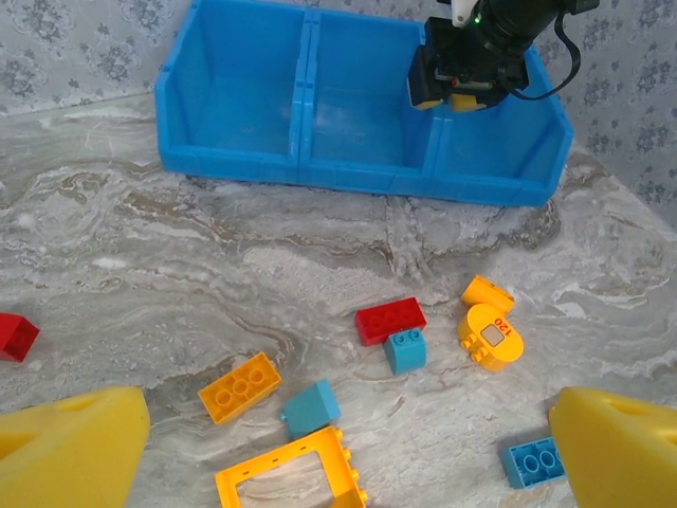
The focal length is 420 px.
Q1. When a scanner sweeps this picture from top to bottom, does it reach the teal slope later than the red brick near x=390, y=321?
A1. yes

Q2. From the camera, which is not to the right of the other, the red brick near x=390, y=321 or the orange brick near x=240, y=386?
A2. the orange brick

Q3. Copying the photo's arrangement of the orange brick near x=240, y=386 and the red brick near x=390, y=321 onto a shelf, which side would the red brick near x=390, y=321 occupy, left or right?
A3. right

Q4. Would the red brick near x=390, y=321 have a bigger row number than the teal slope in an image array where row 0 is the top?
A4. no

